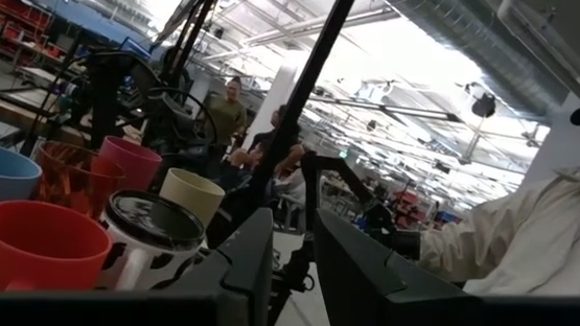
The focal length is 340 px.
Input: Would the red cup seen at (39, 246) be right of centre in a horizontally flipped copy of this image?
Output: yes
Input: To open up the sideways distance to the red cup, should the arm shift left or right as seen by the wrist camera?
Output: right
